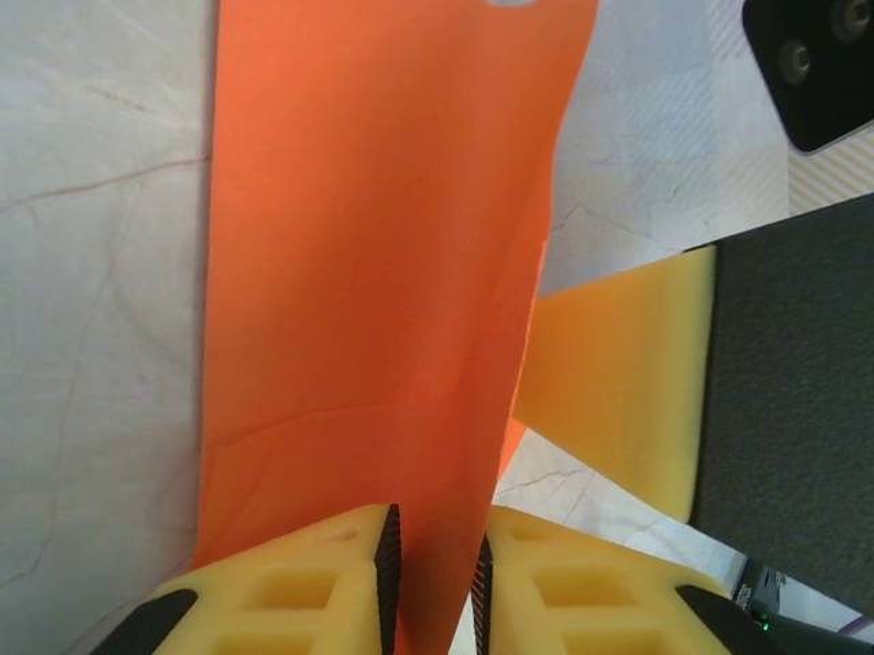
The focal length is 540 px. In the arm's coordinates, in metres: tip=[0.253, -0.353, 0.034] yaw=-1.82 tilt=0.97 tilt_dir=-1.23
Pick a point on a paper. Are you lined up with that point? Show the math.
Paper: pixel (369, 273)
Spot straight below the gripper: (433, 532)
Error right in the image ≈ -0.001 m
Error up in the image ≈ 0.046 m
Image right, in the arm's axes = (cos(yaw), sin(yaw)) = (cos(-1.82), sin(-1.82)) = (-0.247, -0.969)
Image up, in the arm's axes = (-sin(yaw), cos(yaw)) = (0.969, -0.247)
Move = error right × image right + error up × image up = -0.001 × (-0.247, -0.969) + 0.046 × (0.969, -0.247) = (0.045, -0.010) m
New position = tip + move = (0.253, -0.353) + (0.045, -0.010) = (0.298, -0.363) m
Length of the move = √(0.045² + (-0.010)²) = 0.046 m
Lined up (within 0.02 m)? 0.046 ≥ 0.02, so no
